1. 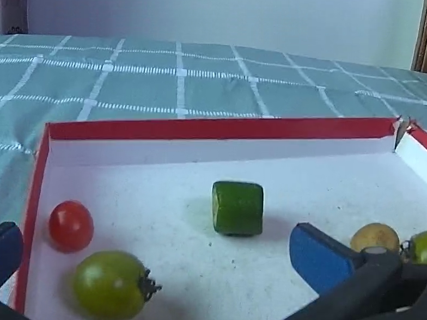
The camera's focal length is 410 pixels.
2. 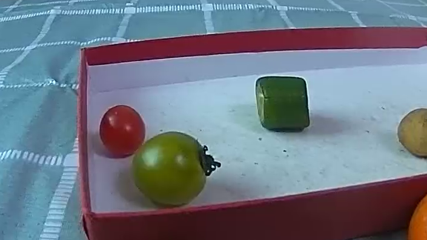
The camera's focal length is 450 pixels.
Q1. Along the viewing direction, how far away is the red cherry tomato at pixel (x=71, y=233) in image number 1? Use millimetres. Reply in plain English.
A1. Roughly 211mm.

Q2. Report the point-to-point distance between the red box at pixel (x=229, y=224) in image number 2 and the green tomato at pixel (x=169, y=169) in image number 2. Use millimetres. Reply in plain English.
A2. My estimate is 44mm.

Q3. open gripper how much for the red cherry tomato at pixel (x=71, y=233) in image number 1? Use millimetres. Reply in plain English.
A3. About 26mm, judging by the image.

